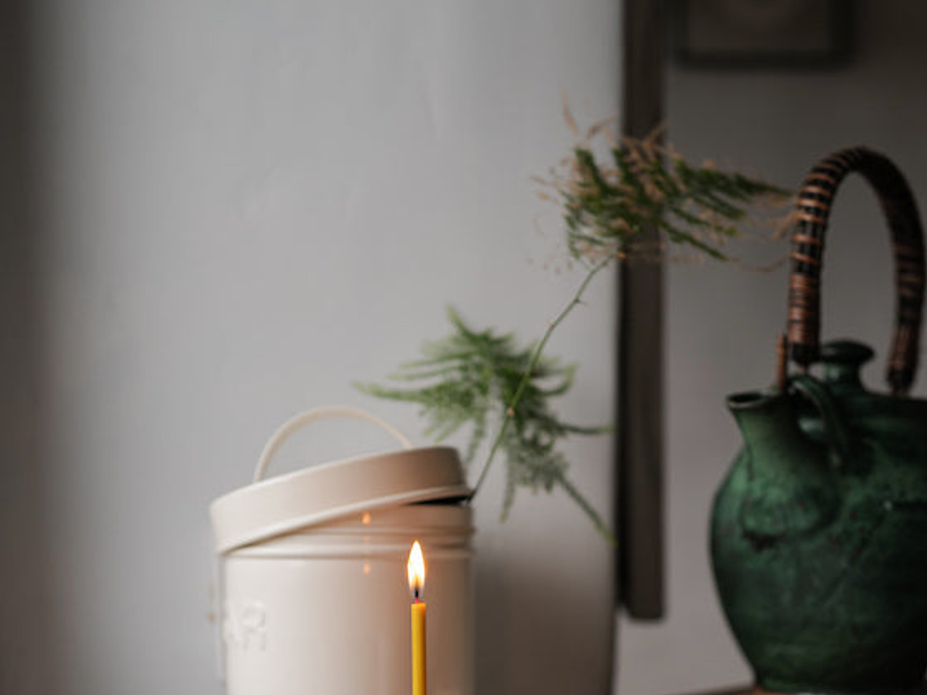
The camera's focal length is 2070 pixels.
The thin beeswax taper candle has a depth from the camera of 83 centimetres.
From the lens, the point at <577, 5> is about 109 centimetres away.
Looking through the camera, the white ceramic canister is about 93 centimetres away.
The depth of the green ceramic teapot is 98 centimetres.
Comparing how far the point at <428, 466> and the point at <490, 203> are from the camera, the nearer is the point at <428, 466>.
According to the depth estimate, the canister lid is 92 centimetres from the camera.
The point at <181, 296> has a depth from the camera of 106 centimetres.
